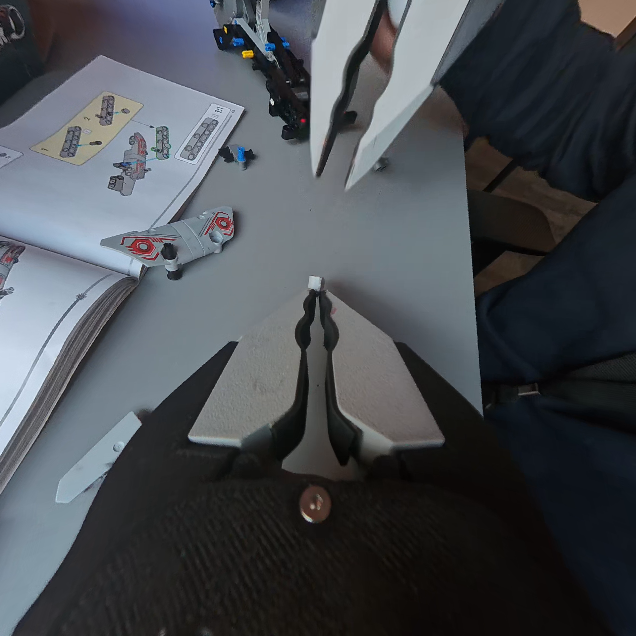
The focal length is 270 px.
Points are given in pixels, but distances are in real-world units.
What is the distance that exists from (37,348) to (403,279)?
0.217 m

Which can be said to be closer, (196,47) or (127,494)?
(127,494)

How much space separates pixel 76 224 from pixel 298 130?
0.181 metres

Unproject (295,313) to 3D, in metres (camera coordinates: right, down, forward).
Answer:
(-0.009, -0.002, 0.111)

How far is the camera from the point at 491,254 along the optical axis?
16.93 inches

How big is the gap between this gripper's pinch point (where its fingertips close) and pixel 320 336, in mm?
35

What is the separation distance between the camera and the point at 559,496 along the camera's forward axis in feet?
0.602

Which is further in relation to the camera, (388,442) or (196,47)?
(196,47)

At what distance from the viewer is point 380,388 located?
0.078 meters

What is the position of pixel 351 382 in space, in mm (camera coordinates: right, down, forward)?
(10, 19, 80)

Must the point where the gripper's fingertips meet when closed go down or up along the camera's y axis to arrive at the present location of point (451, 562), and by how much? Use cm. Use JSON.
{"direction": "down", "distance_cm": 5.4}

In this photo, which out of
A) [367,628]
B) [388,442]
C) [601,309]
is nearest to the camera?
[367,628]

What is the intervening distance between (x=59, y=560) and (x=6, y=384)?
0.247 feet

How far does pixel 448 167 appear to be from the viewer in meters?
0.290

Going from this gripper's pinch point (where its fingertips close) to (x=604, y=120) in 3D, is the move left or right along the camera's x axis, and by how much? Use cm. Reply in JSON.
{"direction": "right", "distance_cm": 27.1}

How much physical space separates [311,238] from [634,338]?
0.231 m

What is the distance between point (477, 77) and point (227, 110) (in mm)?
226

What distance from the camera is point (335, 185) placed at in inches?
9.33

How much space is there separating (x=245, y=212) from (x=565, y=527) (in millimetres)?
309

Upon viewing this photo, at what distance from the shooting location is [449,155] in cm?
30.0

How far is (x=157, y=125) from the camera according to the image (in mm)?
213

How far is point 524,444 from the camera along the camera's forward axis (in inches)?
8.33

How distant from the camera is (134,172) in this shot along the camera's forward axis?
0.619 ft

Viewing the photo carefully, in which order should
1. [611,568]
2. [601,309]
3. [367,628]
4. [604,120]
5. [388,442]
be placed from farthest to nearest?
1. [604,120]
2. [601,309]
3. [611,568]
4. [388,442]
5. [367,628]

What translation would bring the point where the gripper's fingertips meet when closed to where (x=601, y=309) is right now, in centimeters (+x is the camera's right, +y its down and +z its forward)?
(21.1, 0.8, 4.6)

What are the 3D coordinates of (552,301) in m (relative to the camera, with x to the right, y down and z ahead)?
(0.204, -0.014, 0.232)
